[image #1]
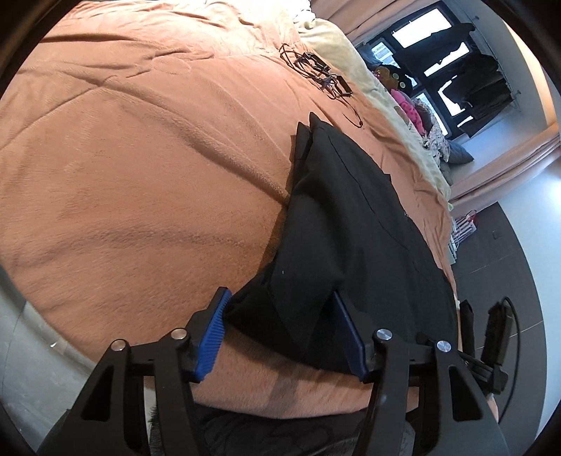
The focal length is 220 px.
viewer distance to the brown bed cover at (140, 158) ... 114 millimetres
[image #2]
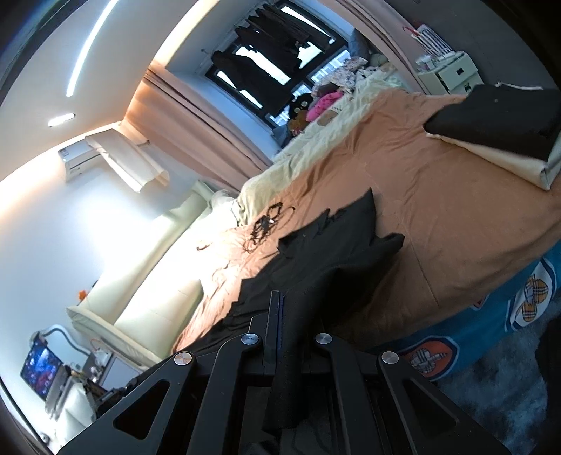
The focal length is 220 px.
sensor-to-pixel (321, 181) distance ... 1018 millimetres
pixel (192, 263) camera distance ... 1506 millimetres
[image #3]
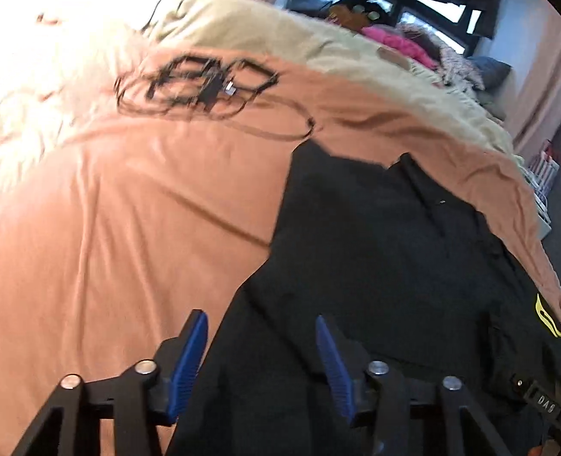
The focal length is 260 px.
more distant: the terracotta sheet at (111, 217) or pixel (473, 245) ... pixel (473, 245)
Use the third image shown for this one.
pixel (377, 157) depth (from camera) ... 470 millimetres
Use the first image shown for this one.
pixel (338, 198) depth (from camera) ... 153 millimetres
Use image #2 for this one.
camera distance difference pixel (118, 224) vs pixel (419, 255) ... 1083 millimetres
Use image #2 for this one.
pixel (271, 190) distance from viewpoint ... 1441 millimetres
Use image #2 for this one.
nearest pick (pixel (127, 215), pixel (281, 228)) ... pixel (281, 228)
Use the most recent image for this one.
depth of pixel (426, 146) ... 543 millimetres
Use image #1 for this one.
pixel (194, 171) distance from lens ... 140 millimetres
